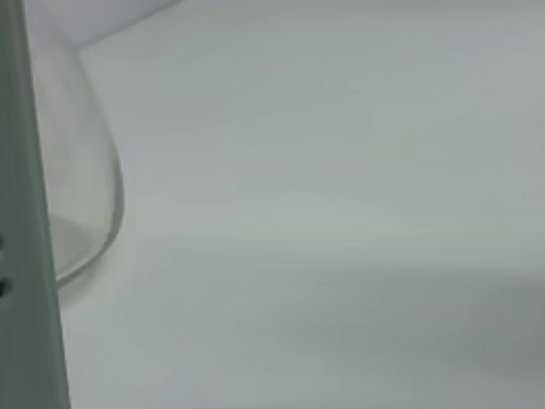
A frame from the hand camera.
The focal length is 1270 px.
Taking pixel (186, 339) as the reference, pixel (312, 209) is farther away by 9 cm.
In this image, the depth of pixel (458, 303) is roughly 38 cm.
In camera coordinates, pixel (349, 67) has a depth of 64 cm.
